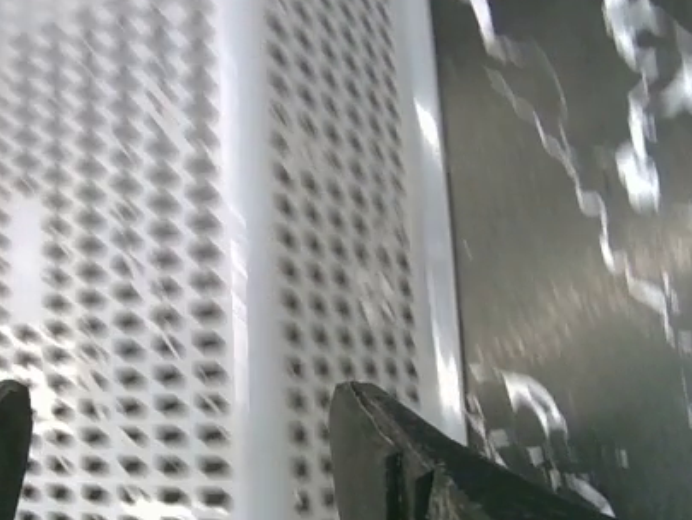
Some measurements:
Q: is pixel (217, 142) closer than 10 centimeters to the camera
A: No
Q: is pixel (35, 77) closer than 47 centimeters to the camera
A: Yes
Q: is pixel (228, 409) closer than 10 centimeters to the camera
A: No
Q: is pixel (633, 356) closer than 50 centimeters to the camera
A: Yes
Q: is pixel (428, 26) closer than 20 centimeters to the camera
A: No
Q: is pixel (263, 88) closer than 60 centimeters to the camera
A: Yes
